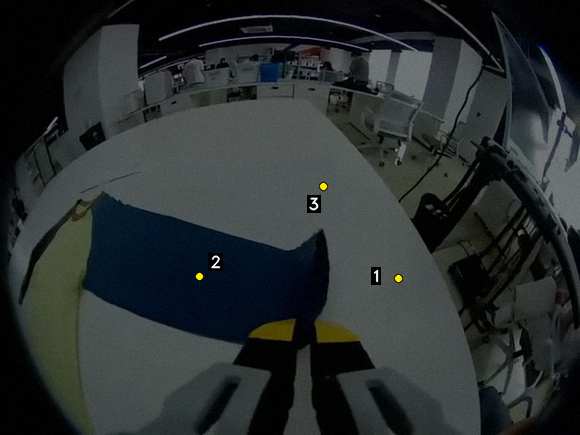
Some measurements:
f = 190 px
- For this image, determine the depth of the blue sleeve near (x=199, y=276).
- 15.0 cm.
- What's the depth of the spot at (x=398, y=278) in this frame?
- 16.5 cm.
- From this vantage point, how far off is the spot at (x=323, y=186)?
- 25.6 cm.
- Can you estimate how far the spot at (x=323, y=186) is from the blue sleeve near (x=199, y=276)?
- 19.1 cm.
